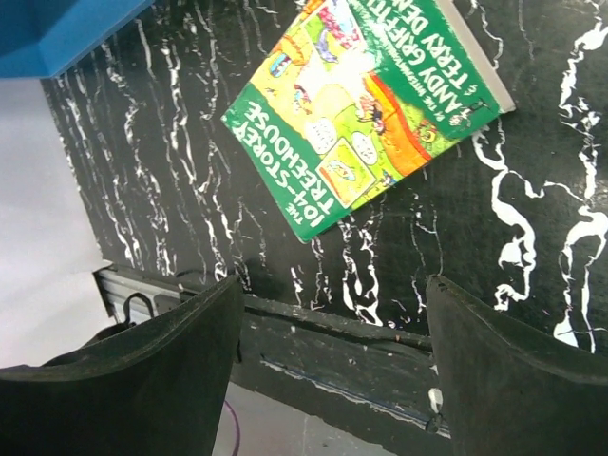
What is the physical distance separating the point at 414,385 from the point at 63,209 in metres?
0.69

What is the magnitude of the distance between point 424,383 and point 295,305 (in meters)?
0.15

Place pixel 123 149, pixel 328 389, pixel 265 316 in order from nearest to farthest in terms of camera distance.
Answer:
pixel 328 389
pixel 265 316
pixel 123 149

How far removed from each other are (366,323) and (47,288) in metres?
0.64

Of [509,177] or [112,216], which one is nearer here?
[509,177]

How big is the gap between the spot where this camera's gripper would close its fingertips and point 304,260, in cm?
25.1

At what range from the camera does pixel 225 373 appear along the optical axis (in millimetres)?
127

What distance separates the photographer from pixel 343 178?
30.2 centimetres

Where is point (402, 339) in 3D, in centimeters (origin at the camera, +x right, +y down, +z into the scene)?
(8.6, 9.7, 35.0)

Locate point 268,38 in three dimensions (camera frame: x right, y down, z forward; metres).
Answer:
(-0.028, -0.155, 0.341)

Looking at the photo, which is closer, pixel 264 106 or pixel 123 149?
pixel 264 106

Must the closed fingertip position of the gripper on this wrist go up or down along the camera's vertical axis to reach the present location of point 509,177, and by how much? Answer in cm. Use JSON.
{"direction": "up", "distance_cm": 5.1}

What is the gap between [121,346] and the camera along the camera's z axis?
0.09 meters

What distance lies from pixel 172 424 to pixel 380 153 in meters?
0.22

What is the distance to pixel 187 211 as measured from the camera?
1.705 ft

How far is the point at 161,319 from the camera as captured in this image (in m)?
0.10

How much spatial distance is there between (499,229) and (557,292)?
5.3 centimetres

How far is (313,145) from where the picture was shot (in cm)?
31.1

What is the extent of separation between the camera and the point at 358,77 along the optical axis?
10.46 inches

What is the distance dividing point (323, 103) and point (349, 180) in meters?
0.06

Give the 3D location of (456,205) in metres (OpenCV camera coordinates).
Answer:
(0.104, -0.015, 0.274)

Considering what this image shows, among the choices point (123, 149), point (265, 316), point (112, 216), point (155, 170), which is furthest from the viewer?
point (112, 216)

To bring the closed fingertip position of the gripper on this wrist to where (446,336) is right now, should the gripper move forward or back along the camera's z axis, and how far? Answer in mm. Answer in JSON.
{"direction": "back", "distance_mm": 33}

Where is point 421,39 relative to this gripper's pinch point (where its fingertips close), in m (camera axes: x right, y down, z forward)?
(0.062, -0.127, 0.081)

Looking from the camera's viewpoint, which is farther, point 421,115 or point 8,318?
point 8,318

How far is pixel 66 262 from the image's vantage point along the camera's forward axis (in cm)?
78.1

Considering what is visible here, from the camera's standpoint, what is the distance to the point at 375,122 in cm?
26.8
